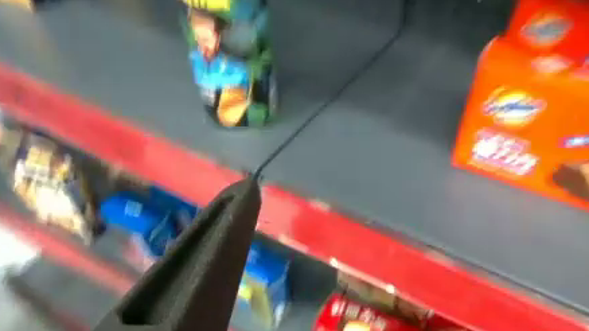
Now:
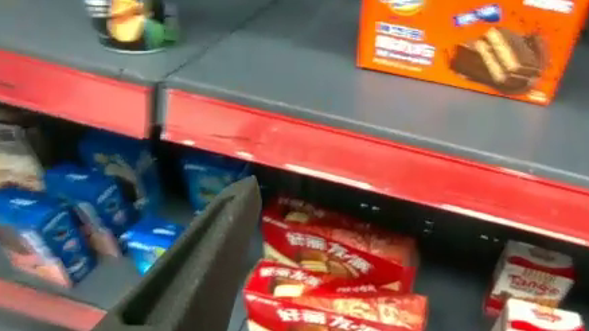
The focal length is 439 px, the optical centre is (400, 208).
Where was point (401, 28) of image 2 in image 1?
[502, 140]
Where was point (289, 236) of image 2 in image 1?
hidden
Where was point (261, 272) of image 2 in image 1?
[332, 308]
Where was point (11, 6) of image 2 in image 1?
[138, 68]
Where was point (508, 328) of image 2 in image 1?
out of view
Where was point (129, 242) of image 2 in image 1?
hidden
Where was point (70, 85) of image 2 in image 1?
[179, 165]
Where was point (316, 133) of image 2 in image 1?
[399, 254]
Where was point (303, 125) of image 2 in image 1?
[387, 244]
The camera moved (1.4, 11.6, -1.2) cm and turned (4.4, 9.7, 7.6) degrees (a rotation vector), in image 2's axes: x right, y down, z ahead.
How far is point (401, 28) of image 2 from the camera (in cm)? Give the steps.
Match in image 1: (502, 140)
Lens distortion: small
Corrected for the turn = (502, 140) rotated by (-4.4, -9.7, -7.6) degrees = (418, 168)
Parallax in y = 168 - 28 = 140 px
Pixels from centre = 168 - 208 = -40 px
Depth = (focal length × move down - pixels from centre × move ahead) / parallax = (439 × 11.6 - (-40) × (-1.2)) / 140 = (5092.4 - 48) / 140 = 5044.4 / 140 = 36.0 cm
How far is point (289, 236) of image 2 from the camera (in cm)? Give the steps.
Match in image 1: hidden, so can't triangulate
Depth ≈ 62.5 cm
